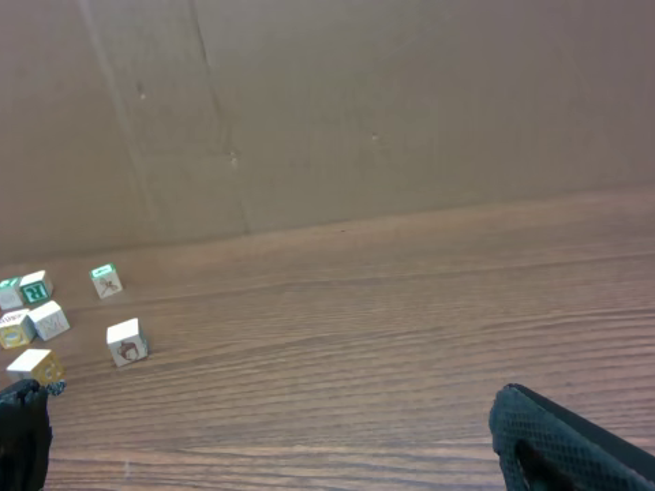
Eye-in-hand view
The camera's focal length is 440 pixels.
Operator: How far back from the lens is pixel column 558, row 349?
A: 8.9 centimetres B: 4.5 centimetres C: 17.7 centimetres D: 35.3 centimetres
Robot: D: 35.3 centimetres
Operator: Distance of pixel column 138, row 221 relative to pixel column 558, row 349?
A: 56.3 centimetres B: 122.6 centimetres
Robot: A: 56.3 centimetres
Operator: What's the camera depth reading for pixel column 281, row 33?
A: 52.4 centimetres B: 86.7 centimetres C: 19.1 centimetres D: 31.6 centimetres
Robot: A: 52.4 centimetres
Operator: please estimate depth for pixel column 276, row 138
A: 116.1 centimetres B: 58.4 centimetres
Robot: B: 58.4 centimetres
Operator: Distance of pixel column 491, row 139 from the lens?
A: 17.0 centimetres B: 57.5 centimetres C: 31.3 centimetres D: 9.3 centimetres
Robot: B: 57.5 centimetres
